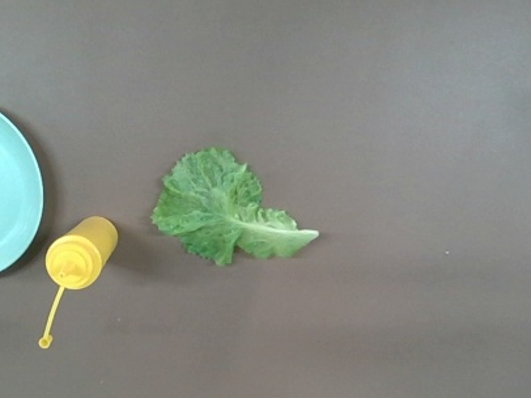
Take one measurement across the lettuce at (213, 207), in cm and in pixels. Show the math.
Actual size: about 13.9 cm
Opposite edges: (173, 169), (266, 257)
Size in the image = sqrt((266 - 173)^2 + (257 - 169)^2) = 128 px
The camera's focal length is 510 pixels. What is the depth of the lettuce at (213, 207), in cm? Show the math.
Depth = focal length * actual size / size in the image = 510 * 13.9 / 128 = 55.4 cm
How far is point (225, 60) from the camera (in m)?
0.525
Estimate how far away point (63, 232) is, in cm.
57.1
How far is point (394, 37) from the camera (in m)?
0.517
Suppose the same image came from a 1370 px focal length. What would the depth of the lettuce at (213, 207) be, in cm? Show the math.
Depth = focal length * actual size / size in the image = 1370 * 13.9 / 128 = 148.8 cm
